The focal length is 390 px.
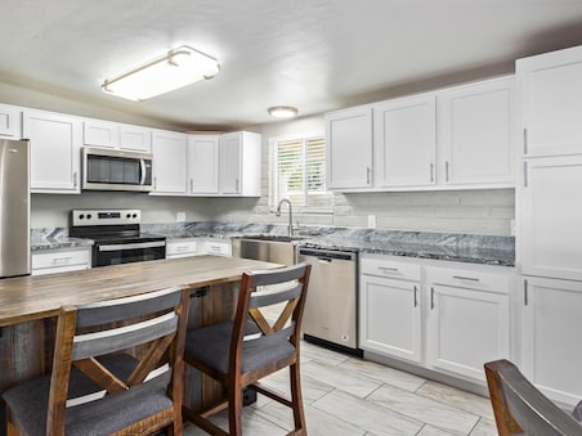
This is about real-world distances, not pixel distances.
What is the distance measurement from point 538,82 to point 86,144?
379 cm

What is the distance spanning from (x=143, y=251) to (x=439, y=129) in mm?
2998

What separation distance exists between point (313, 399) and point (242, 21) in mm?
2460

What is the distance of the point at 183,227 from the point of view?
5.18 meters

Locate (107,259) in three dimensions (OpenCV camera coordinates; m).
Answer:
(-1.77, 0.39, 3.61)

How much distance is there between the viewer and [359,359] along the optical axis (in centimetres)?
337

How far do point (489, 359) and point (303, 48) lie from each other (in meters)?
2.50

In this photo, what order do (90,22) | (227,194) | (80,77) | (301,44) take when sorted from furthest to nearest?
(227,194) > (80,77) > (301,44) > (90,22)

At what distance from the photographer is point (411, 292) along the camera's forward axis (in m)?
3.08

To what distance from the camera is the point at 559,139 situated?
98.1 inches

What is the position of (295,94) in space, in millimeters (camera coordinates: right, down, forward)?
(31, -1221, 3799)

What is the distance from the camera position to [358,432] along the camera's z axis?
2.31 m

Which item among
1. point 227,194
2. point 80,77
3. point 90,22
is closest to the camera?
point 90,22

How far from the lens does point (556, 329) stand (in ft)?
8.34

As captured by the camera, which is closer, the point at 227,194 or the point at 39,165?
the point at 39,165

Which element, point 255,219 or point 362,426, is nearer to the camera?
point 362,426

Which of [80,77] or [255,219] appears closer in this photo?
[80,77]

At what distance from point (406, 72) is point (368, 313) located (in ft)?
6.57

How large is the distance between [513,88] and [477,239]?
1.20 metres

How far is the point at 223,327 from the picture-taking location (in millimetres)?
2104

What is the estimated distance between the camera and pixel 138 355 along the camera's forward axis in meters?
1.93

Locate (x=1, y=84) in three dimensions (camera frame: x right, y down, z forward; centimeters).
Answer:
(-269, -124, 333)

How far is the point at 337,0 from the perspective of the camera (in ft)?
6.87
